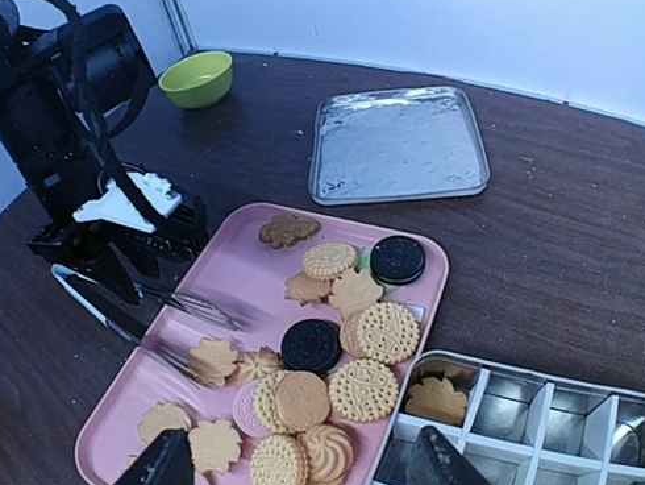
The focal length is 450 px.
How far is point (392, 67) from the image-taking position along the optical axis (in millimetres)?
631

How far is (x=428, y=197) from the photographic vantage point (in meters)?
0.43

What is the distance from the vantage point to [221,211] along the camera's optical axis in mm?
466

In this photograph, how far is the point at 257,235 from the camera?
430 mm

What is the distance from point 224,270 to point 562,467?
1.053 ft

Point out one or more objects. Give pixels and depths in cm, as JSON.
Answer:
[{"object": "cookies", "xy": [370, 389], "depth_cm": 29.8}]

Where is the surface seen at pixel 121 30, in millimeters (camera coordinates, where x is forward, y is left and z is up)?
(249, 131, 138)

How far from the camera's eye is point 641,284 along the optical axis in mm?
324

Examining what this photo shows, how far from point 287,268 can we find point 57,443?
263mm

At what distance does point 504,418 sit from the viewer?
10.80 inches

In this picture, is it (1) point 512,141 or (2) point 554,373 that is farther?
(1) point 512,141

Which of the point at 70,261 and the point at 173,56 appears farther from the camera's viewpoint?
the point at 173,56

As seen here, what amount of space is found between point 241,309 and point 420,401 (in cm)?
17.2

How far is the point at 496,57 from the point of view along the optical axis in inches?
21.04

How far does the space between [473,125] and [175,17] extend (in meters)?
0.62

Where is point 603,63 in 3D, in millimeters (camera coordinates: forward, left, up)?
(454, -357, 214)

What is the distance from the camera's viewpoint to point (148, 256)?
1.182 ft

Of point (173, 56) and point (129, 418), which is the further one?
point (173, 56)
